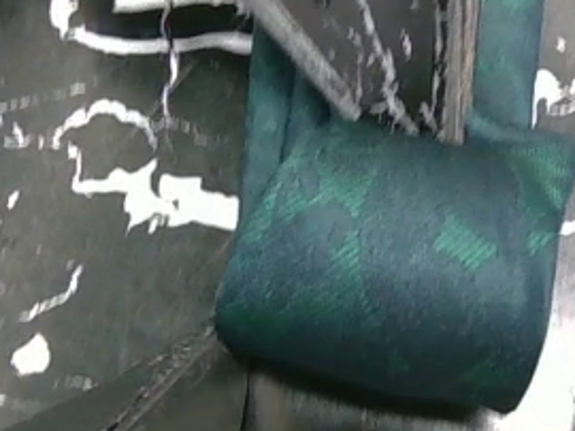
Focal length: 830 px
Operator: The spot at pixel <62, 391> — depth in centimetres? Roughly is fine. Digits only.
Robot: 16
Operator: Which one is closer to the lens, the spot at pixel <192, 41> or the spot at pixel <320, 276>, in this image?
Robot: spot at pixel <320, 276>
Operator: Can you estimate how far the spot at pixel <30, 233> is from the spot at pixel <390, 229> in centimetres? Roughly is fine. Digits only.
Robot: 8
